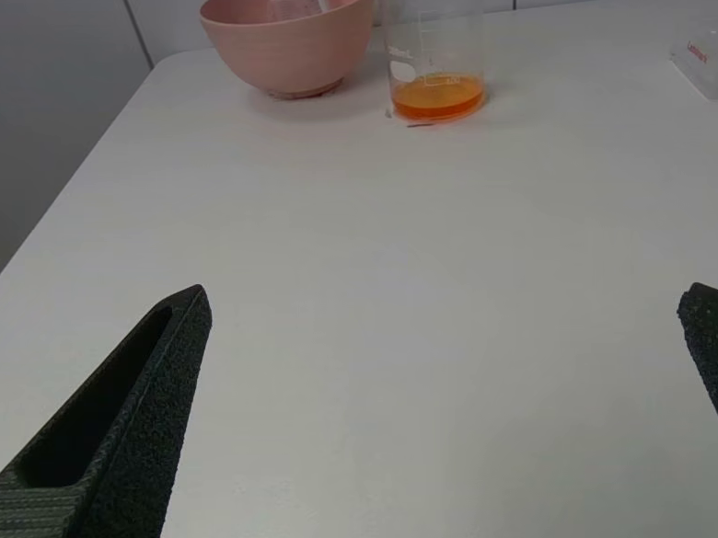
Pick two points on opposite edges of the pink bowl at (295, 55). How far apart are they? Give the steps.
Real size ≈ 12.2 cm
Opposite edges: (215, 46), (366, 46)
Apparent size = 366 - 215 = 151 px
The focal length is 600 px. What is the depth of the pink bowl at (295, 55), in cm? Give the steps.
Distance from the camera = focal length * real size / apparent size = 600 * 12.2 / 151 = 48.5 cm
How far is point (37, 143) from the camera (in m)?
0.733
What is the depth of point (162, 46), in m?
0.649
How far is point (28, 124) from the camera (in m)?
0.714
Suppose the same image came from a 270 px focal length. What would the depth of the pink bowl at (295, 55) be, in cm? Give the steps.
Distance from the camera = focal length * real size / apparent size = 270 * 12.2 / 151 = 21.8 cm
